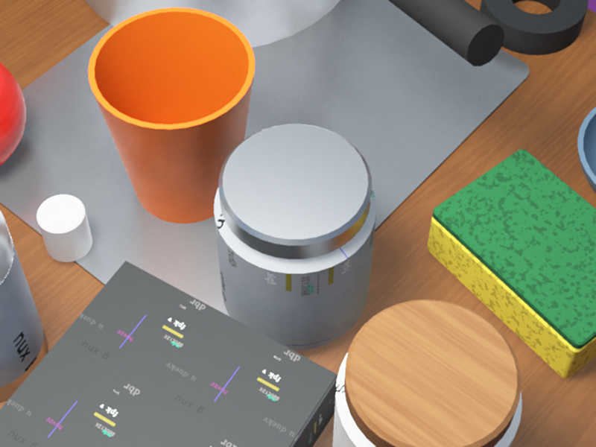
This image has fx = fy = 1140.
Prompt: At what distance from the camera does the surface at (199, 27) appear (inches)?
Response: 23.5 in

Prompt: At what distance from the camera does the surface at (284, 205) appear (inches)?
Response: 20.3 in

Prompt: At what distance from the camera does the surface at (226, 90) appear (inches)?
Response: 24.3 in

